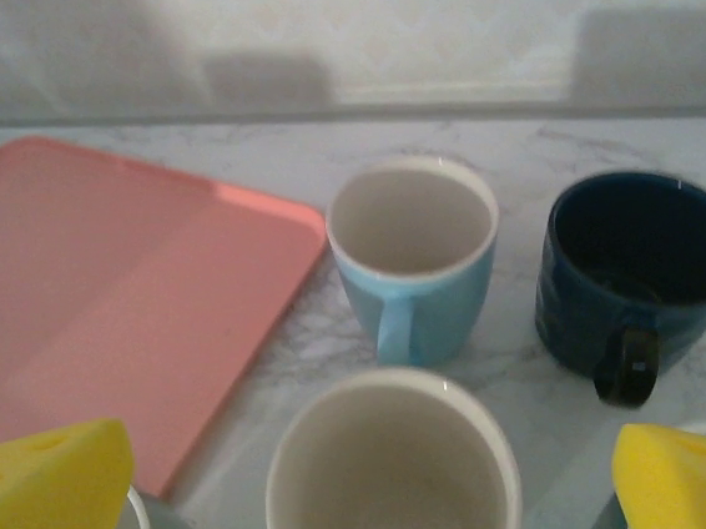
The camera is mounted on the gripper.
[INFO] camera distance difference the light blue mug at column 413, row 261 vs the cream-lined mug at column 394, row 473: 52 mm
[INFO] pixel column 591, row 51 camera distance: 412 mm
[INFO] pixel column 514, row 394 distance to camera: 275 mm
[INFO] far object pixel column 211, row 179 vs the dark blue mug at column 644, row 278: pixel column 211, row 179
[INFO] pixel column 175, row 341 observed depth: 329 mm
[INFO] depth excess of pixel column 45, row 18 over pixel column 656, row 159: 99 mm
